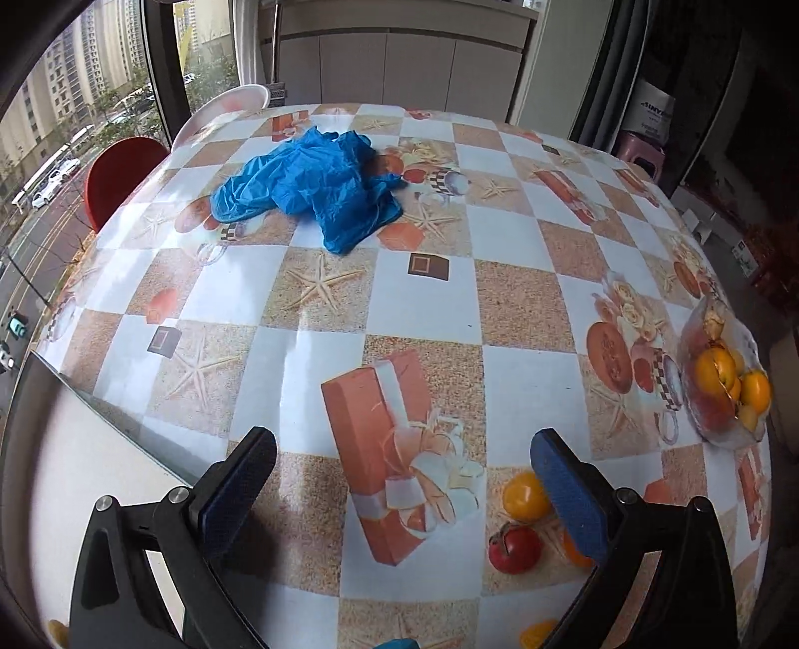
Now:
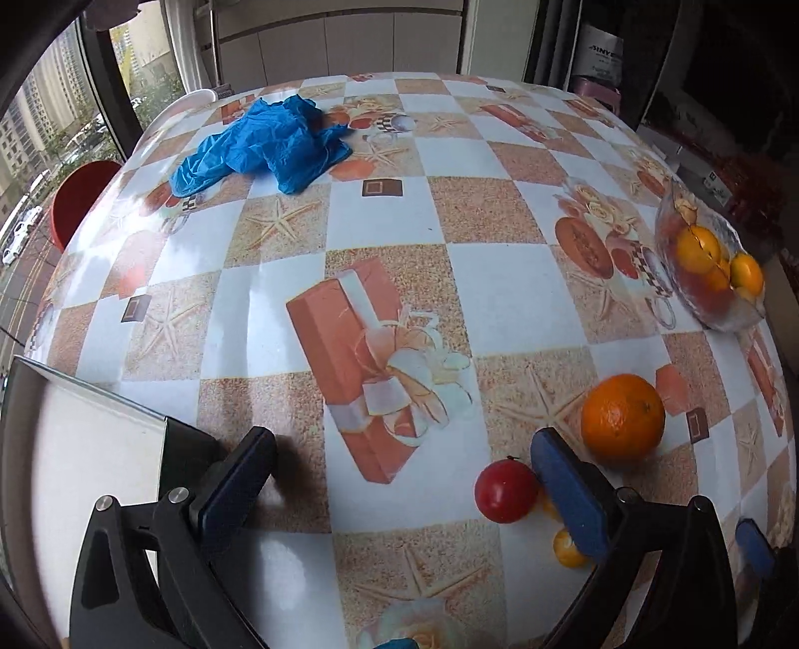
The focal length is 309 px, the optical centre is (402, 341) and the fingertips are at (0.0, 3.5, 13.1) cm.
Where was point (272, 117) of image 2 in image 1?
[326, 157]
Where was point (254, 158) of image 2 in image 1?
[302, 202]
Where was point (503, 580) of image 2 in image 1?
[472, 647]
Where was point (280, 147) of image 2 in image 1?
[331, 198]
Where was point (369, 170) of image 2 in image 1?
[417, 240]
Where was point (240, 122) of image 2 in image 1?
[291, 149]
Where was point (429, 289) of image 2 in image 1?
[459, 394]
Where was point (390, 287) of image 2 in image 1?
[423, 387]
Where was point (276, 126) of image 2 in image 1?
[329, 171]
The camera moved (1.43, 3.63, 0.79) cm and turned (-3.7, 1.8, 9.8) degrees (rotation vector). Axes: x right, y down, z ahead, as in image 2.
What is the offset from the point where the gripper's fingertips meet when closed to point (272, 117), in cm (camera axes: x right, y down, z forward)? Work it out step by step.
Match in image 1: (326, 157)
Lens distortion: too large to triangulate
Estimated depth ~ 17.5 cm
Right of the camera ~ -10.0 cm
Down from the camera ~ -17.2 cm
Offset = (right, down, depth) - fingertips = (-10.0, -17.2, 17.5) - (0.0, 3.5, 13.1) = (-10.0, -20.7, 4.4) cm
If I closed now, would that point be between the fingertips? no
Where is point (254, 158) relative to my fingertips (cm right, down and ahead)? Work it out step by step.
Match in image 1: (302, 202)
Lens distortion: too large to triangulate
Estimated depth ~ 17.3 cm
Right of the camera ~ -10.5 cm
Down from the camera ~ -13.0 cm
Offset = (right, down, depth) - fingertips = (-10.5, -13.0, 17.3) - (0.0, 3.5, 13.1) = (-10.5, -16.5, 4.2) cm
If I closed now, would that point be between the fingertips? no
